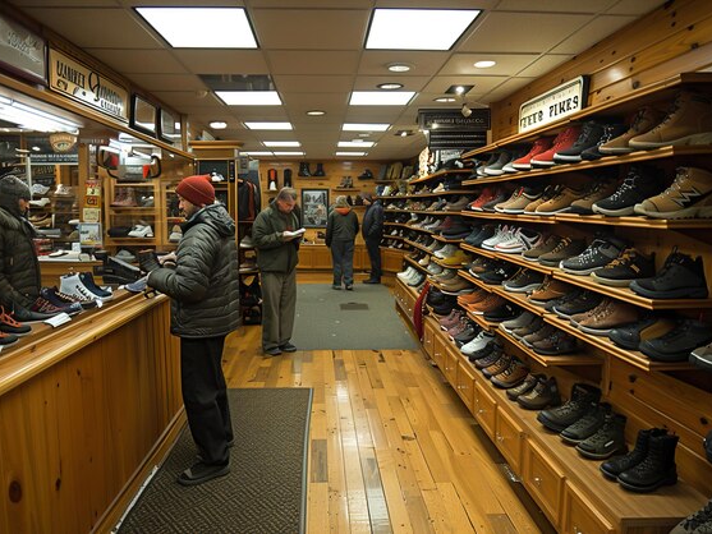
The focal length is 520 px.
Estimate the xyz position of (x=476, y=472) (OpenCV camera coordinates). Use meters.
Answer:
(0.72, 1.23, 3.16)

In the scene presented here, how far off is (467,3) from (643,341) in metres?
1.89

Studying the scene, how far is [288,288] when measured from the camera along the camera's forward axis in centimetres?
536

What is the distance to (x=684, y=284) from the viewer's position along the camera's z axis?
2.08 m

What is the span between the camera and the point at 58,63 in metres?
3.19

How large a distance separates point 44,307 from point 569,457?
244cm

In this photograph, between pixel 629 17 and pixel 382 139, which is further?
pixel 382 139

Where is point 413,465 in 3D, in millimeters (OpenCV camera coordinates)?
(351, 1218, 3222)

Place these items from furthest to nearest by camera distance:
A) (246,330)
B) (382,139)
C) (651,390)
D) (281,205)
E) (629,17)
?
1. (382,139)
2. (246,330)
3. (281,205)
4. (629,17)
5. (651,390)

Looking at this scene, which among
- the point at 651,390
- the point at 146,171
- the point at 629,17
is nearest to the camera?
the point at 651,390

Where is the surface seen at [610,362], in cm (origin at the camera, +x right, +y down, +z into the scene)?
(134, 50, 280)

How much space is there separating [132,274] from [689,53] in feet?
10.5

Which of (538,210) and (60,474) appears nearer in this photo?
(60,474)

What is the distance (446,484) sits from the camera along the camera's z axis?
9.86 ft

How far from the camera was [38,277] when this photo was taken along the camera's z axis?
2.34m

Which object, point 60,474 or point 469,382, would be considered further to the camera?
point 469,382

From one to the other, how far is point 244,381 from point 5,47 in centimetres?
310

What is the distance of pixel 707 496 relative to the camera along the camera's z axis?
2092 mm

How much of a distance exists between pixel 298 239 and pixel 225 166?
1.69m

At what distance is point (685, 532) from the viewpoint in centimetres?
174

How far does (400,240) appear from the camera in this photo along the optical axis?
11116 mm

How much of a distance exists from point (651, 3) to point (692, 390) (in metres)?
1.93

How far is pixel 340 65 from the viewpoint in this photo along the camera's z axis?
13.1 ft
